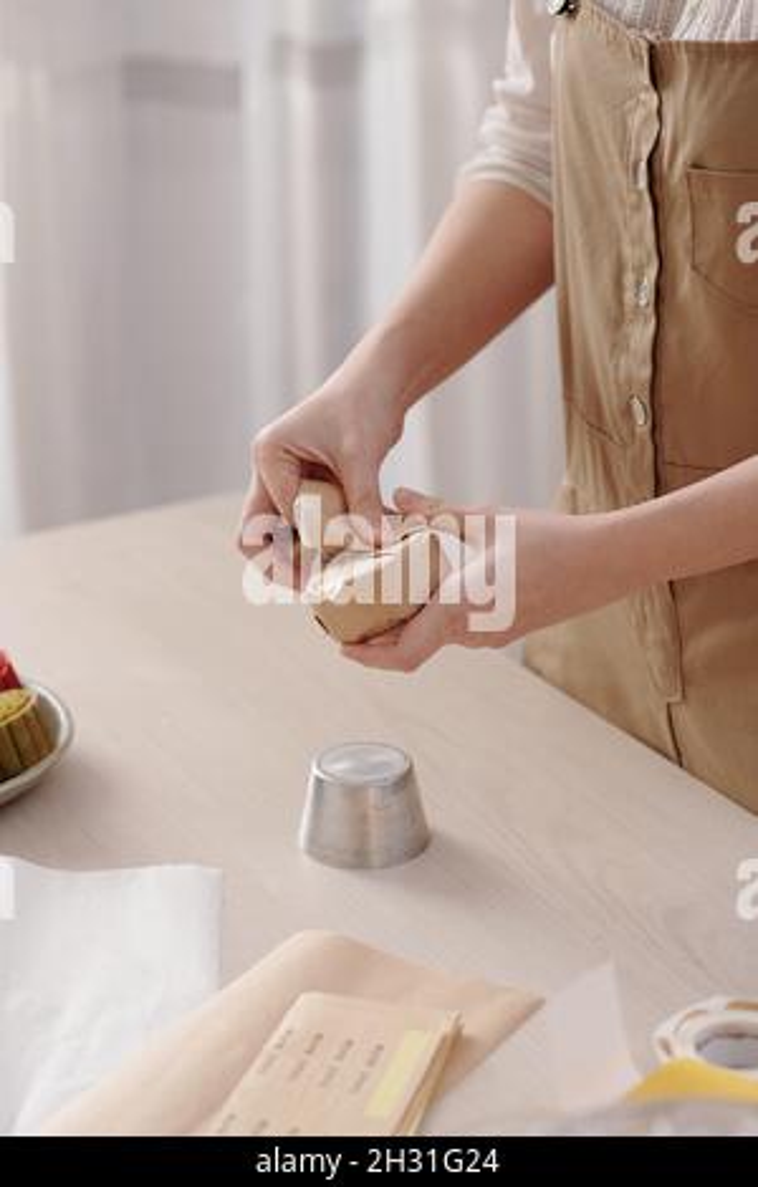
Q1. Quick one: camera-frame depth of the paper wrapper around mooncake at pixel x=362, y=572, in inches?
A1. approx. 56.4 inches

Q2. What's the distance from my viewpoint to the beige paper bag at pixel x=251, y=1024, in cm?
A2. approx. 127.1 centimeters

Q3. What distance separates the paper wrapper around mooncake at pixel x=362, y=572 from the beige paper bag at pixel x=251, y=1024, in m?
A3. approx. 0.267 meters

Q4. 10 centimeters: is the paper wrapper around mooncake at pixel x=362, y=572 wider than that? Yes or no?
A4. no

